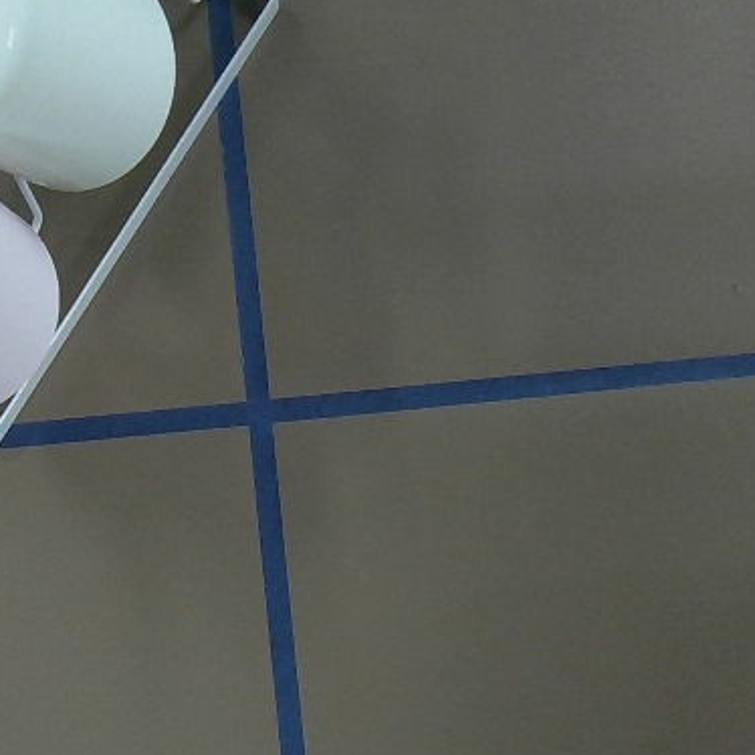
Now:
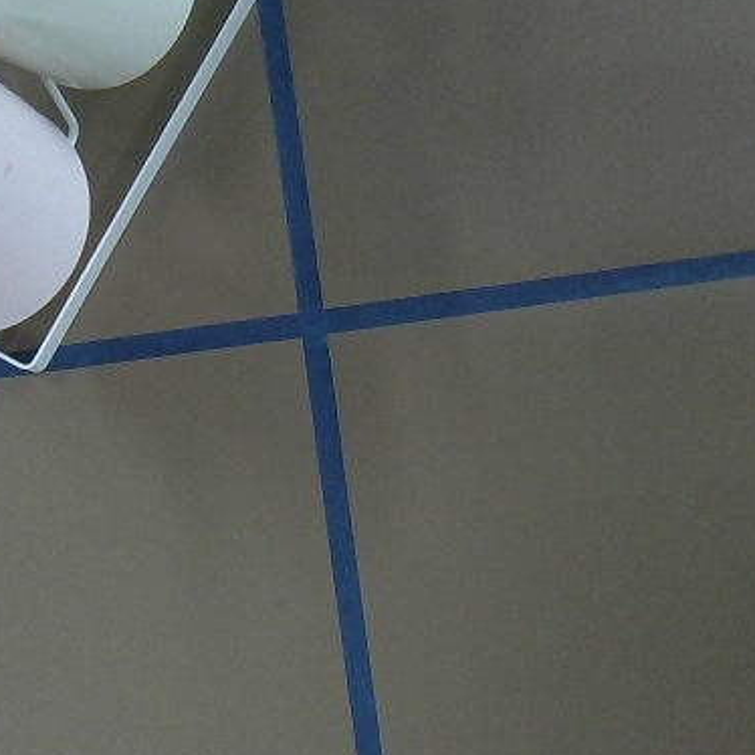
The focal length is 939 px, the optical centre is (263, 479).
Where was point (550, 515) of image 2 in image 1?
[476, 601]
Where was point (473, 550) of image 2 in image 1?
[405, 632]
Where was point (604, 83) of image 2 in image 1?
[531, 206]
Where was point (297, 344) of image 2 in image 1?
[245, 431]
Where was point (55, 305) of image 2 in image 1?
[16, 391]
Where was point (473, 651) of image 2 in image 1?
[403, 729]
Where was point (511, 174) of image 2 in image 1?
[447, 283]
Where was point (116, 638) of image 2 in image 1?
[57, 713]
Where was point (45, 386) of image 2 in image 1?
out of view
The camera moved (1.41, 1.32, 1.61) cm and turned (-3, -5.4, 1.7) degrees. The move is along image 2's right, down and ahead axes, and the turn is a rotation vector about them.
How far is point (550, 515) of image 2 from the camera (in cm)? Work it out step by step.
Match in image 1: (476, 601)
Lens distortion: small
Without the rotation = (476, 601) rotated by (3, 5.4, -1.7) degrees = (573, 546)
Shift in y = 546 - 515 = 31 px
Pixels from centre = 546 - 479 = 67 px
Depth = (focal length * move down - pixels from centre * move ahead) / shift = (939 * 1.32 - 67 * 1.61) / 31 = (1239.48 - 107.87) / 31 = 1131.61 / 31 = 36.5 cm
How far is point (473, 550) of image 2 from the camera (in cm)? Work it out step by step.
Match in image 1: (405, 632)
Lens distortion: small
Without the rotation = (405, 632) rotated by (3, 5.4, -1.7) degrees = (500, 579)
Shift in y = 579 - 550 = 29 px
Pixels from centre = 579 - 479 = 100 px
Depth = (focal length * move down - pixels from centre * move ahead) / shift = (939 * 1.32 - 100 * 1.61) / 29 = (1239.48 - 161) / 29 = 1078.48 / 29 = 37.2 cm
